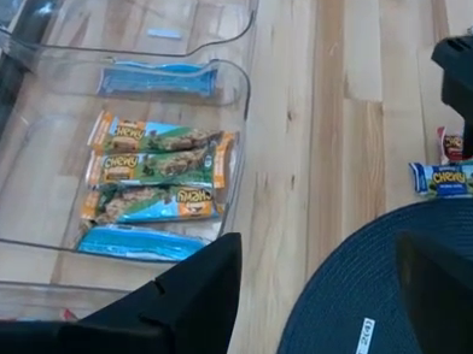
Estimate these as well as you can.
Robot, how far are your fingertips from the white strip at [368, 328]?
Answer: Something like 26.5 cm.
